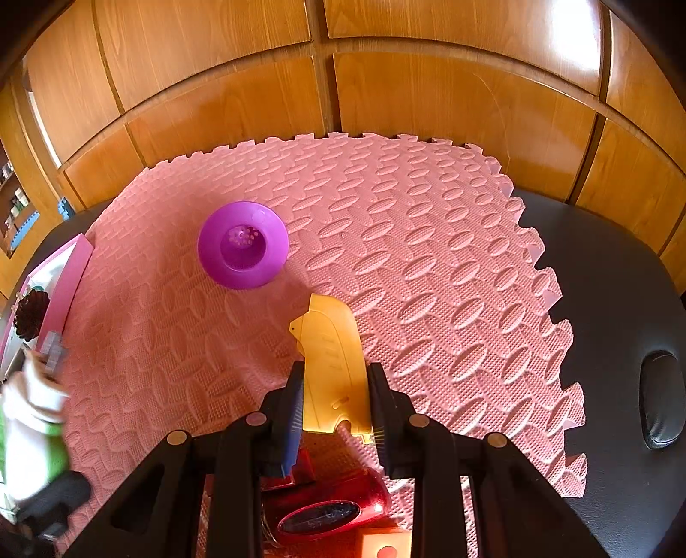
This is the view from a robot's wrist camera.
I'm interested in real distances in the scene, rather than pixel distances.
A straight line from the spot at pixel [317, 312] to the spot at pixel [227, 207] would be 8.1 centimeters long.
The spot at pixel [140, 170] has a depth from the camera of 38.1 centimeters.
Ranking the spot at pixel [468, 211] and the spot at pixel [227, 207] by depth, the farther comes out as the spot at pixel [468, 211].
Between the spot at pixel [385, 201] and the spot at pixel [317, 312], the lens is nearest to the spot at pixel [317, 312].
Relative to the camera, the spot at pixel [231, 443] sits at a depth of 6.5 centimeters.
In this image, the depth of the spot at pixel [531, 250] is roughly 16.8 centimeters.
